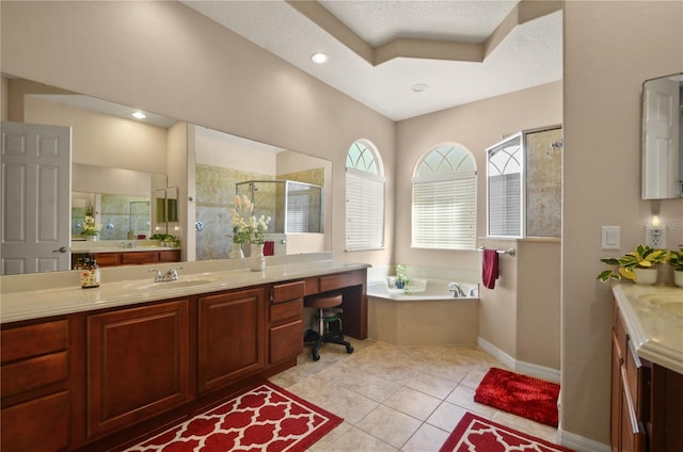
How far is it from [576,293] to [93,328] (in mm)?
2484

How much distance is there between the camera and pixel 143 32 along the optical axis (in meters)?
2.02

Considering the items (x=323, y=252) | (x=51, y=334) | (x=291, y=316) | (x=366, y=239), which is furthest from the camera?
(x=366, y=239)

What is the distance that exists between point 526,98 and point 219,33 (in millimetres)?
3195

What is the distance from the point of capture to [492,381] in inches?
94.3

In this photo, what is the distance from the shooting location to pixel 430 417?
194 cm

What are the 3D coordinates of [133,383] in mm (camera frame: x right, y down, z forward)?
(-1100, 834, 1611)

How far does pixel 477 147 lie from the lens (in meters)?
3.76

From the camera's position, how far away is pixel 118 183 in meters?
2.08

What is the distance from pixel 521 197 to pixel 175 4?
319 cm

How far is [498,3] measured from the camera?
7.61ft

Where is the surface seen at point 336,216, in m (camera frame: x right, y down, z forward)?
(-0.06, -0.11, 3.59)

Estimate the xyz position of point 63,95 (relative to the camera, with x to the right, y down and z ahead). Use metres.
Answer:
(-1.61, -0.76, 1.76)

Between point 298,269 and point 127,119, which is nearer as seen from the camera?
point 127,119

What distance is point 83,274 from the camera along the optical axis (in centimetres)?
178

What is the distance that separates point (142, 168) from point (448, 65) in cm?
283

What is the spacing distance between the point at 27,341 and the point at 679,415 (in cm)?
226

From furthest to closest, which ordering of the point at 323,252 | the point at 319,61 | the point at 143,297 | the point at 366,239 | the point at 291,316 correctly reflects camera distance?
the point at 366,239 → the point at 323,252 → the point at 319,61 → the point at 291,316 → the point at 143,297

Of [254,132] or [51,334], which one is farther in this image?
[254,132]

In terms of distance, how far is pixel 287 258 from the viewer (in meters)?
3.10

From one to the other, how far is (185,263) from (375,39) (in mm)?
2581

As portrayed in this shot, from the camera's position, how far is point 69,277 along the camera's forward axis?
70.2 inches

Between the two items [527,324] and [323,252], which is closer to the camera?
[527,324]
